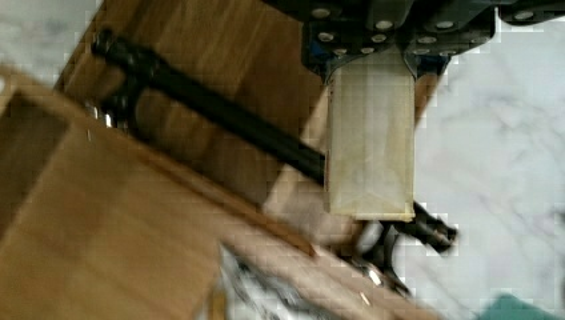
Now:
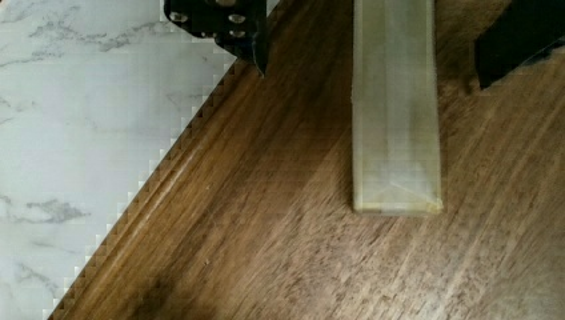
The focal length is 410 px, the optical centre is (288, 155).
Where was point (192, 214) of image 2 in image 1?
[130, 17]
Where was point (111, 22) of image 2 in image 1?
out of view
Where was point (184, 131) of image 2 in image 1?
out of view
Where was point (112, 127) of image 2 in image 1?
out of view
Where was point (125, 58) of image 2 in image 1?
out of view
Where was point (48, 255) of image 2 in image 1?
[51, 52]
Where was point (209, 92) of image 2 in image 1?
out of view
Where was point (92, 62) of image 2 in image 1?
out of view
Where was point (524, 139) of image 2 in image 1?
out of view
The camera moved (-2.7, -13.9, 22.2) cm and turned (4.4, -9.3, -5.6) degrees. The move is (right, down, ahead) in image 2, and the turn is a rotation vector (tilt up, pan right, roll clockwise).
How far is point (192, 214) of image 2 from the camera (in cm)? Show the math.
Match in image 1: (130, 17)
Lens distortion: small
Corrected for the turn = (130, 17) rotated by (-4.4, 9.3, 5.6) degrees = (217, 46)
Parallax in y = 46 - 214 = -168 px
Pixels from centre = 46 - 155 = -109 px
Depth = (focal length · move down - pixels from centre · move ahead) / parallax = (410 · (-13.9) - (-109) · 22.2) / (-168) = (-5699 - (-2419.8)) / (-168) = -3279.2 / (-168) = 19.5 cm
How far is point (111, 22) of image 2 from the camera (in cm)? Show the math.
Match in image 1: out of view, so can't triangulate
Estimated depth ≈ 23.6 cm
